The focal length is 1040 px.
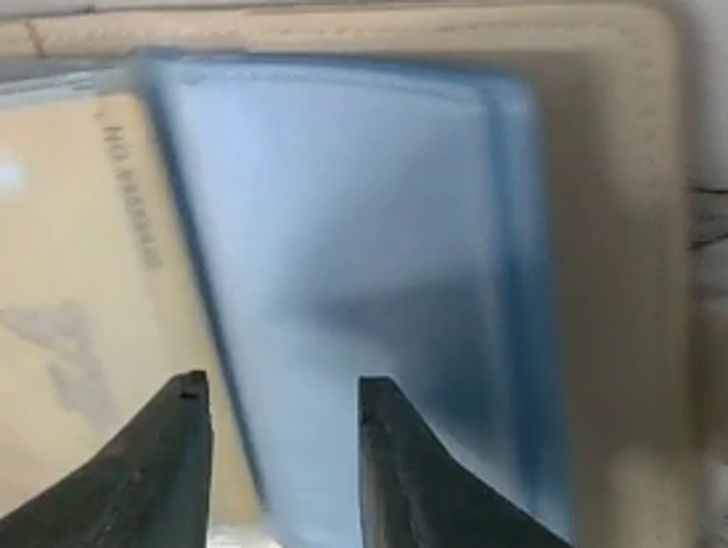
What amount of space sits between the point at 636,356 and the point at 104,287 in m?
0.088

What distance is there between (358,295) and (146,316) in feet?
0.142

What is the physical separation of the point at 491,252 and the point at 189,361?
0.216 feet

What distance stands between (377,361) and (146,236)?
43 mm

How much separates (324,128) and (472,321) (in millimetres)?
32

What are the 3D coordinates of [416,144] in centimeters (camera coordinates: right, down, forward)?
(0.7, -1.6, 13.1)

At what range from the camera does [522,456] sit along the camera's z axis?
5.74 inches

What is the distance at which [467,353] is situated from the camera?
14.3 centimetres

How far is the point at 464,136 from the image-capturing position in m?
0.126

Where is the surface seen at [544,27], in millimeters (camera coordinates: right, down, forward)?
(21, -29, 123)

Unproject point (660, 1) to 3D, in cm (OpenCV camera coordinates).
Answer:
(3.3, -3.0, 11.6)

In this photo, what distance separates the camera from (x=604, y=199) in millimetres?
129

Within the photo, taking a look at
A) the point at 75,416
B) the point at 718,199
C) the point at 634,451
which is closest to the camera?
the point at 718,199

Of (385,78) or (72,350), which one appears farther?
(72,350)

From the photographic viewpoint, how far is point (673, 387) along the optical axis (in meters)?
0.136

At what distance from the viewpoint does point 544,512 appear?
150 mm

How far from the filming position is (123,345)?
0.179 meters

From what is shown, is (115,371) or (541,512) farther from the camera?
(115,371)

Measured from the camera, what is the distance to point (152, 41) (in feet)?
0.517

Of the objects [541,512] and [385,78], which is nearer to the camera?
[385,78]

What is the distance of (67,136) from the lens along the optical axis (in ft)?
0.528

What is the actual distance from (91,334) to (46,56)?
48 millimetres

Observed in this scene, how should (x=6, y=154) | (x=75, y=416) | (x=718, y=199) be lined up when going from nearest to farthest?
(x=718, y=199), (x=6, y=154), (x=75, y=416)
